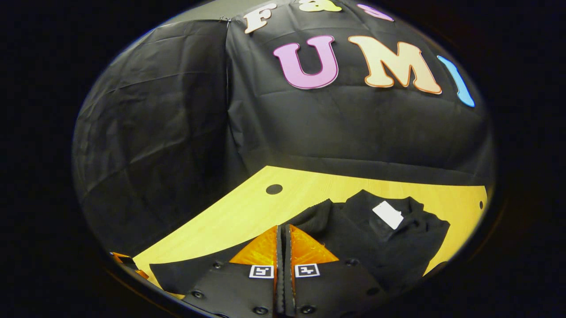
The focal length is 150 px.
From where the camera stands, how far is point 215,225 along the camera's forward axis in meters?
0.308

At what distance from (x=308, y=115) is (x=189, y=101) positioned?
1.946 feet

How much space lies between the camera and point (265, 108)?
0.662m

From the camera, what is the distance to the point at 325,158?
632 millimetres

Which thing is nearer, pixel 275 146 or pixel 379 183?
pixel 379 183

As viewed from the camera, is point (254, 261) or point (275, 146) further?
point (275, 146)

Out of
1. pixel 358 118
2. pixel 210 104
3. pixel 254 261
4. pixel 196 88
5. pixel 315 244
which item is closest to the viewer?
pixel 254 261

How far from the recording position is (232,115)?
30.40 inches

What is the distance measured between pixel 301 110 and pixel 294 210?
0.481 meters

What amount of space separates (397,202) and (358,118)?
37.7 cm

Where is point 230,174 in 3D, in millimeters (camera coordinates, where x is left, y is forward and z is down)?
(314, 891, 13)

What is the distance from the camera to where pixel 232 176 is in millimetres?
900

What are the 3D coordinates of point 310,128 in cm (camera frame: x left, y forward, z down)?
(-13.2, 59.6, -21.7)

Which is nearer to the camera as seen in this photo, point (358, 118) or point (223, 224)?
point (223, 224)

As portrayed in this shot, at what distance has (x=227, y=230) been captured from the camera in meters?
0.288

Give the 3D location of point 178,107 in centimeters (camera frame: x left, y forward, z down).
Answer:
(49.6, 51.6, -36.3)

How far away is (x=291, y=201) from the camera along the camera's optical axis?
354 mm

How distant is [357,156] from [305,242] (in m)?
0.556

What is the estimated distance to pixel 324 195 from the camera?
355 millimetres

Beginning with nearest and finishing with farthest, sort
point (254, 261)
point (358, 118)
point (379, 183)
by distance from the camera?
point (254, 261)
point (379, 183)
point (358, 118)

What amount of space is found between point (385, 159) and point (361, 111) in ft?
0.782

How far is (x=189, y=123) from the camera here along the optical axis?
0.592 metres

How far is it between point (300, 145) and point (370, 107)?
368mm
